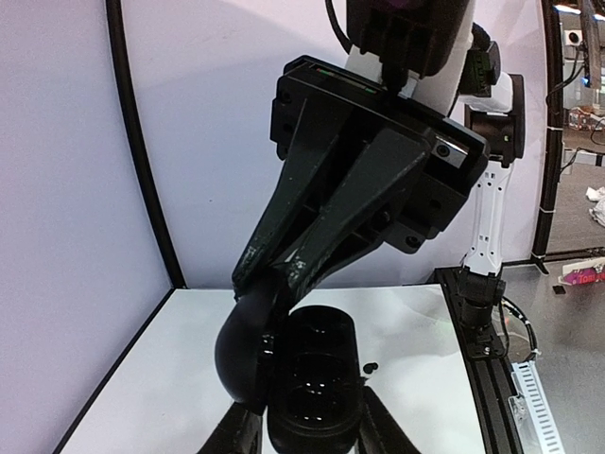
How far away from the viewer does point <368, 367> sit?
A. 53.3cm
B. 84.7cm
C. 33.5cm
A
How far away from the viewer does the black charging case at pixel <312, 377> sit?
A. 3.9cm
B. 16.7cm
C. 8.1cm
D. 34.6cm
C
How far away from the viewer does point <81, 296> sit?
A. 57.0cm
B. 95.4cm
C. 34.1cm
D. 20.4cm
A
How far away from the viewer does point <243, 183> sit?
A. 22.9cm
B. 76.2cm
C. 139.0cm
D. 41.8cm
B
